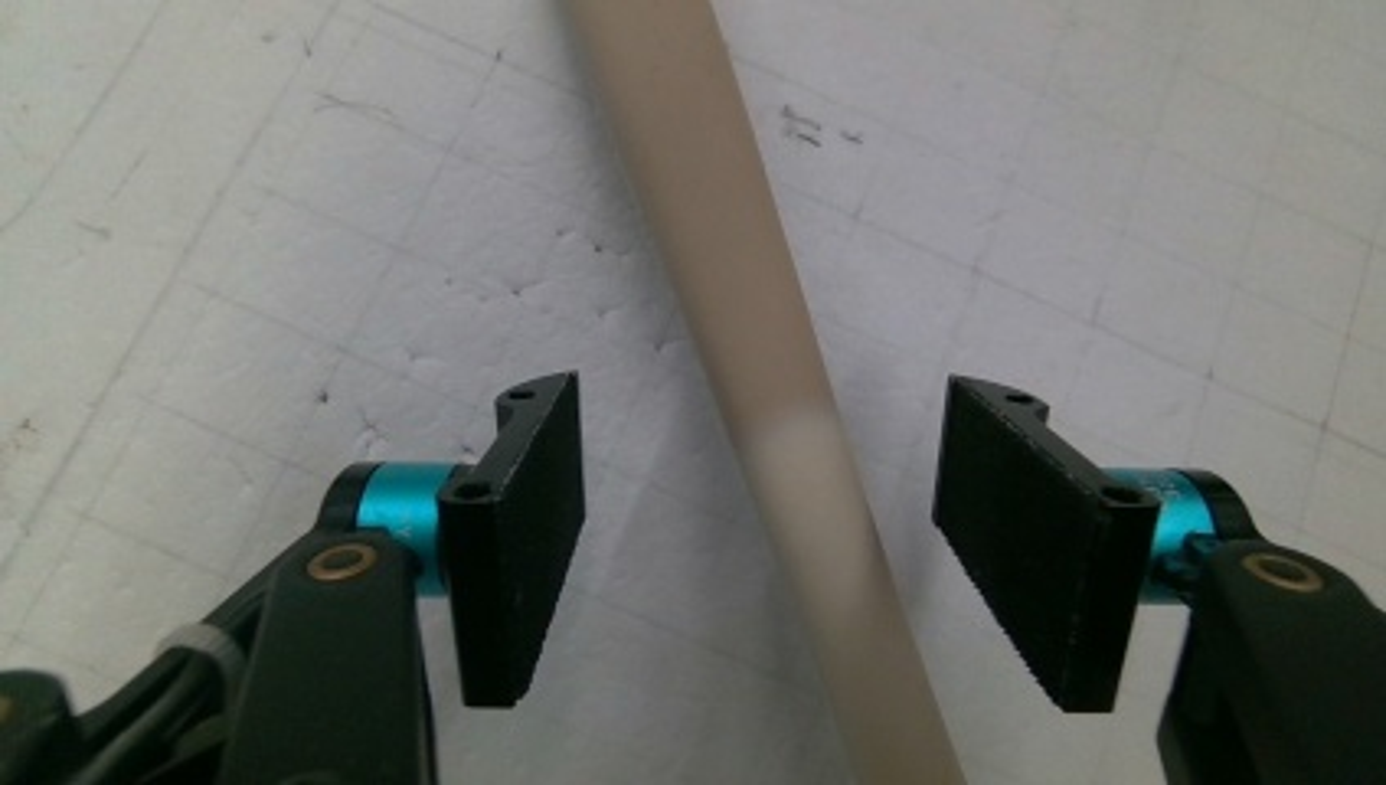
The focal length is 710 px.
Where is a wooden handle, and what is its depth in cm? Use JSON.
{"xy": [655, 53], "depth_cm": 10.6}
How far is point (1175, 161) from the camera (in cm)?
13.5
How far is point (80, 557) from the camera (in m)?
0.108
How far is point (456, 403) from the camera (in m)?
0.116
